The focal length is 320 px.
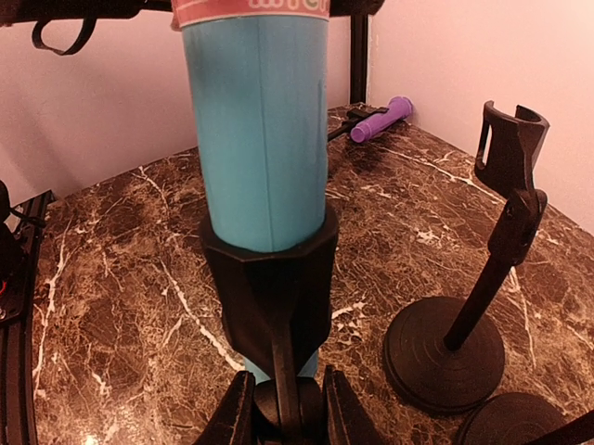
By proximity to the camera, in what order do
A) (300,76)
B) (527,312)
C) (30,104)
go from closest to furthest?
(300,76)
(527,312)
(30,104)

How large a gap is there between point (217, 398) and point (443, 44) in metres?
0.636

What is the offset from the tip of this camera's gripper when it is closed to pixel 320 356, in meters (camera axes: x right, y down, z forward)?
(0.027, 0.060, 0.156)

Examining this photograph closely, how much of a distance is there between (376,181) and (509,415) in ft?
1.132

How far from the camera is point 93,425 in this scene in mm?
195

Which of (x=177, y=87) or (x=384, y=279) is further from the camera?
(x=177, y=87)

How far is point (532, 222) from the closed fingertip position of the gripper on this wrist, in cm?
13.9

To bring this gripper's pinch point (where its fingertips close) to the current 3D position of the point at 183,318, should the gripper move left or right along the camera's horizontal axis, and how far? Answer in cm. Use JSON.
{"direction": "left", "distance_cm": 10.1}

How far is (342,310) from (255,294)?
226 millimetres

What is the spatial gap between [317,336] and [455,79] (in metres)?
0.584

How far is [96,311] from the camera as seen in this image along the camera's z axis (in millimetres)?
287

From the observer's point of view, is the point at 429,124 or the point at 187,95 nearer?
the point at 187,95

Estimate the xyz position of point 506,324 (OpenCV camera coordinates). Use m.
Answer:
(0.212, 0.098, 0.249)

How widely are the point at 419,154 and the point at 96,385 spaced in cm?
54.6

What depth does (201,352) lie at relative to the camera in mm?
255

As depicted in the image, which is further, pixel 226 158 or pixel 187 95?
pixel 187 95

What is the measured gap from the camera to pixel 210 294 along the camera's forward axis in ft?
1.000

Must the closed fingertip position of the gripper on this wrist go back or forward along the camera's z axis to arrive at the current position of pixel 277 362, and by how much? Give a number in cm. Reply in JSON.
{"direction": "back", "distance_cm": 1.7}

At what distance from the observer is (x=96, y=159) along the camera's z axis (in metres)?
0.513

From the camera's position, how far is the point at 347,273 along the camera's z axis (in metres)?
0.317

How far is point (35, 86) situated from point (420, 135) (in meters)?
0.701

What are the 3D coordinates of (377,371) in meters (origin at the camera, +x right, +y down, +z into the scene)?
(0.073, 0.121, 0.234)

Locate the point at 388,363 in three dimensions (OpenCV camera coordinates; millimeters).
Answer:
(80, 112, 228)

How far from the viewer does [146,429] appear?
7.81 inches

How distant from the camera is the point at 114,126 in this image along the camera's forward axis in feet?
1.638

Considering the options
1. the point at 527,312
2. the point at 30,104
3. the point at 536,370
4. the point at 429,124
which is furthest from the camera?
the point at 429,124

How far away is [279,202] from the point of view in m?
0.068
